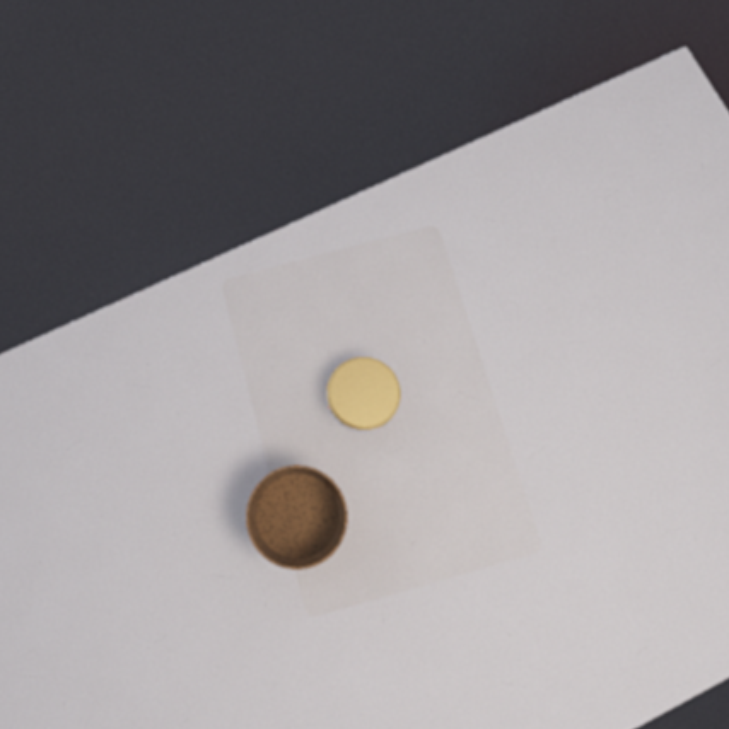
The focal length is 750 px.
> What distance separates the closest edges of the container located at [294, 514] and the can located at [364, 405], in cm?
6cm.
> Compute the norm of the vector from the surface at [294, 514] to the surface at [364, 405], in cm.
15cm.
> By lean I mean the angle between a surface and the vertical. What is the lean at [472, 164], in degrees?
90°.
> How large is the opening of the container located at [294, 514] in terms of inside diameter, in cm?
10cm.
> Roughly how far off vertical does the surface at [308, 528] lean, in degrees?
90°.
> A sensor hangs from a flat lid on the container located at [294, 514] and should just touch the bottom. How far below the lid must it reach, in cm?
7cm.
